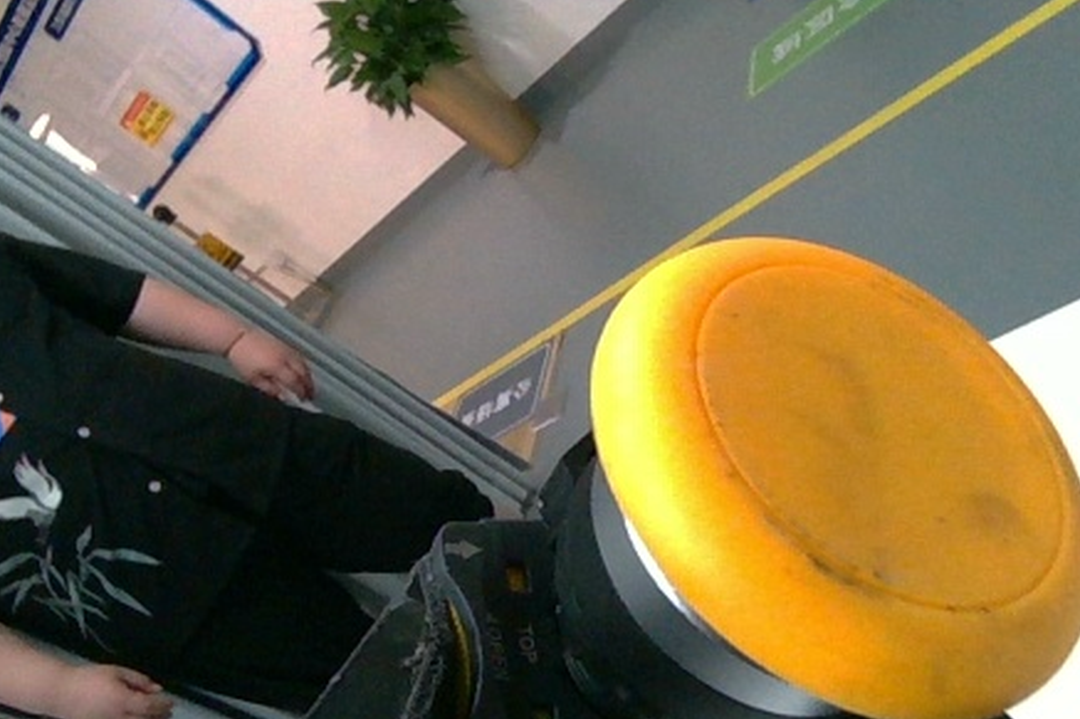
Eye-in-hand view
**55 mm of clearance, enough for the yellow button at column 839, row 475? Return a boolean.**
True

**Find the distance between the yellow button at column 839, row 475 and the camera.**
It's roughly 6.7 cm from the lens.

